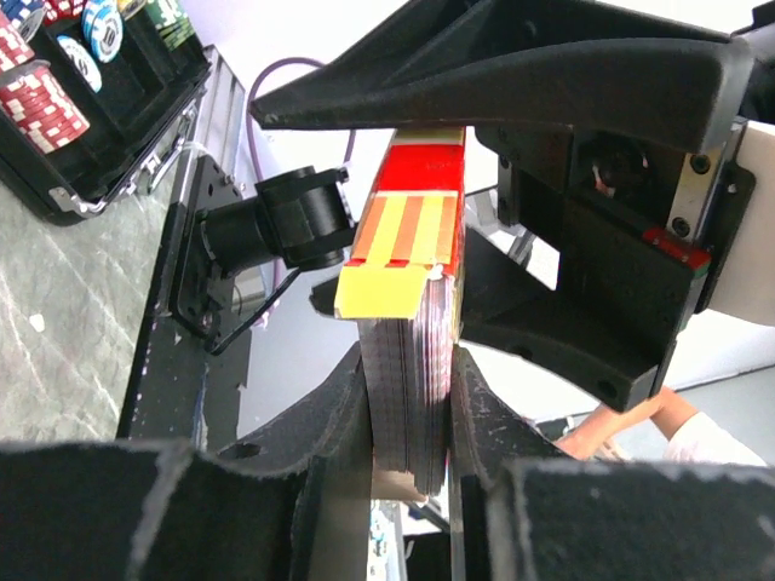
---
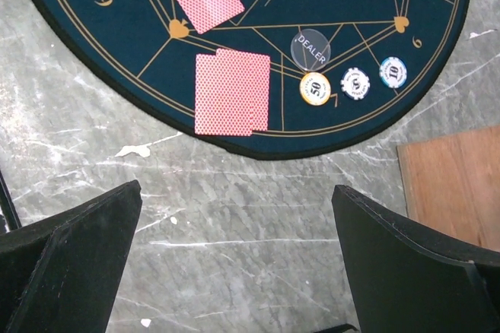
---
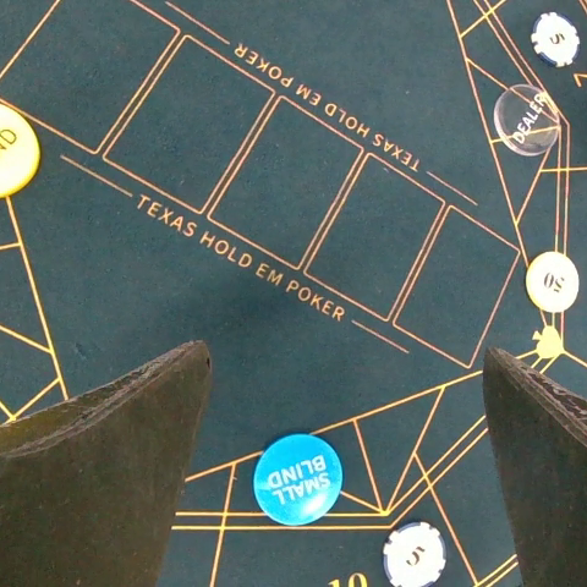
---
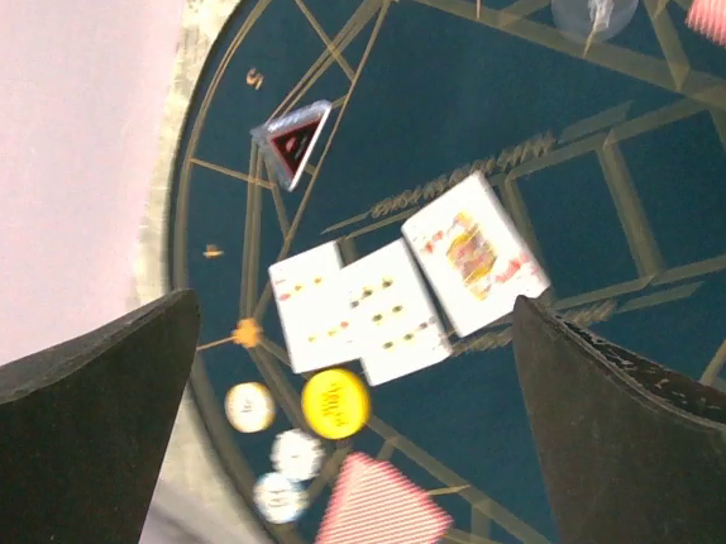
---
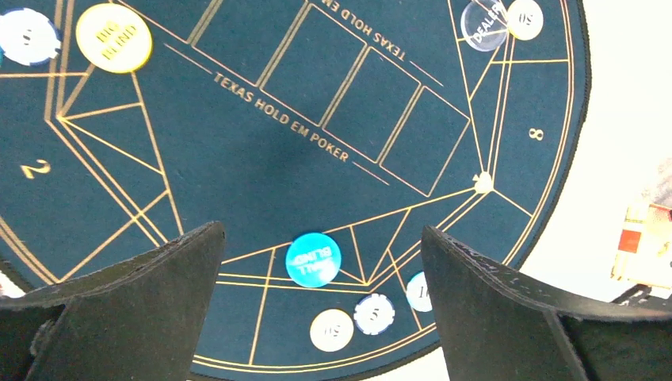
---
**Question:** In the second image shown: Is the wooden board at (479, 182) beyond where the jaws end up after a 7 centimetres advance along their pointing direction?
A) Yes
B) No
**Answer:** A

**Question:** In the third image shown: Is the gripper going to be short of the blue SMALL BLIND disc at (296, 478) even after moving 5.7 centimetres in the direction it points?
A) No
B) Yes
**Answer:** A

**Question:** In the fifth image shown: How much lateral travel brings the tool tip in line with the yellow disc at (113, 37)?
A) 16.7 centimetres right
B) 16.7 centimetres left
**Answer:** B

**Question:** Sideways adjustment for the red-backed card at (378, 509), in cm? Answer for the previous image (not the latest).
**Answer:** 0.8 centimetres right

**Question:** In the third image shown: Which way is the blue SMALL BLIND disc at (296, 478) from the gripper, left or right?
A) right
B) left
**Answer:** B

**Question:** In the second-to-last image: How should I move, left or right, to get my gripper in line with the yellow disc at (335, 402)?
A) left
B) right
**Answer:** A

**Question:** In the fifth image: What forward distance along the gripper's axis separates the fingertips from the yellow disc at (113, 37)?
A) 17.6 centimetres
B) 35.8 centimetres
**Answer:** A

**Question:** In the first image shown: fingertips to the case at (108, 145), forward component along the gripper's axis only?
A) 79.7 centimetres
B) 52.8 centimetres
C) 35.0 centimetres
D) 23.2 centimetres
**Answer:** D

